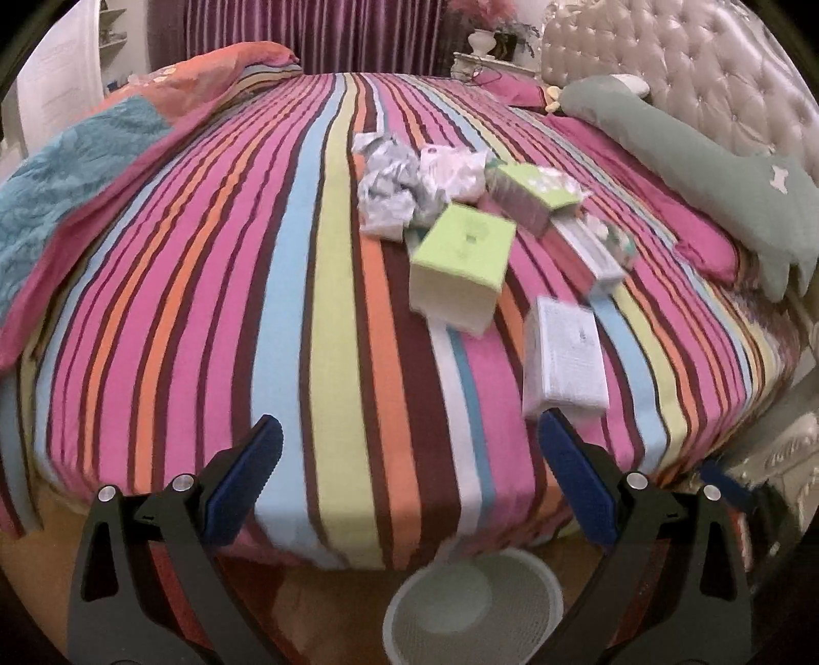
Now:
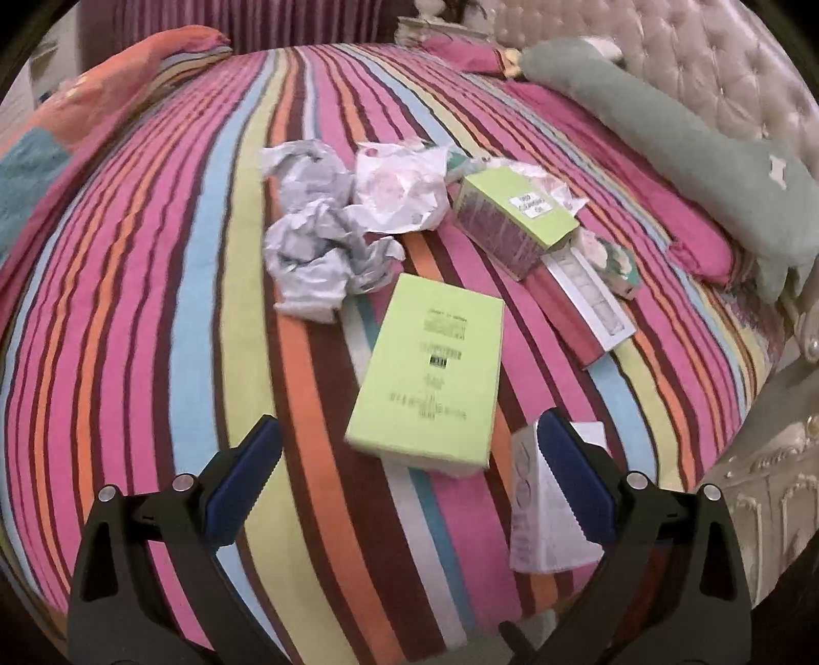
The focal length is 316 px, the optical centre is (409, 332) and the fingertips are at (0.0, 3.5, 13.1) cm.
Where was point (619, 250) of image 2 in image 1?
[620, 231]
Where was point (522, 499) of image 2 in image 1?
[531, 360]
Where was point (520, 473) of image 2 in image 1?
[529, 343]
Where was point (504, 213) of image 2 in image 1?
[523, 188]
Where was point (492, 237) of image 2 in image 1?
[516, 207]
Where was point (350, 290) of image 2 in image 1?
[415, 219]
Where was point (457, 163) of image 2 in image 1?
[494, 165]
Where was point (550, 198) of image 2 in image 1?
[561, 186]
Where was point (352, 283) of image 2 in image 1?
[417, 214]
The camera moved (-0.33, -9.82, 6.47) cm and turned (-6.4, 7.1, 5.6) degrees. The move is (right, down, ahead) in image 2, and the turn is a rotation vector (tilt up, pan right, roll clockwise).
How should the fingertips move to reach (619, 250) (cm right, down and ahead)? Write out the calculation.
Same point in image 1: (620, 231)
Lens distortion: too large to triangulate
Depth by eye ≈ 24.5 cm
Right of the camera ≈ 20.0 cm
Down from the camera ≈ -7.8 cm
From the fingertips = (right, down, depth) - fingertips = (20.0, -7.8, 24.5) - (0.0, 3.5, 13.1) = (20.0, -11.3, 11.4) cm
Between the fingers? no
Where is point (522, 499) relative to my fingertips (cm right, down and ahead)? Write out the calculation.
Same point in image 1: (531, 360)
Lens distortion: too large to triangulate
Depth by eye ≈ 13.7 cm
Right of the camera ≈ 5.7 cm
Down from the camera ≈ 8.5 cm
From the fingertips = (right, down, depth) - fingertips = (5.7, 8.5, 13.7) - (0.0, 3.5, 13.1) = (5.7, 5.0, 0.6) cm
Between the fingers? no
